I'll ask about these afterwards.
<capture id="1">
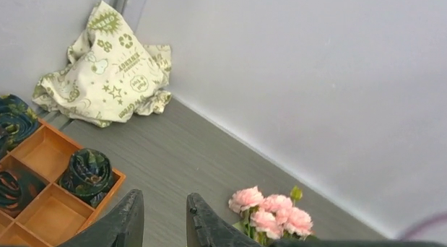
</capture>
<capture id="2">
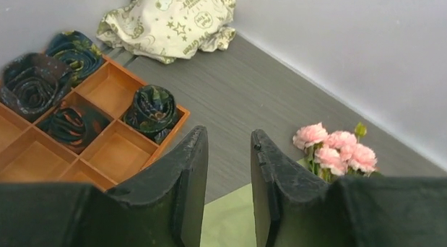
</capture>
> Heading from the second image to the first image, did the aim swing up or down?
Up.
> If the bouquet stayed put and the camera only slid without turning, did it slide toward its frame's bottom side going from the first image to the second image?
Yes.
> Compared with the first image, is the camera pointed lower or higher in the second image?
Lower.
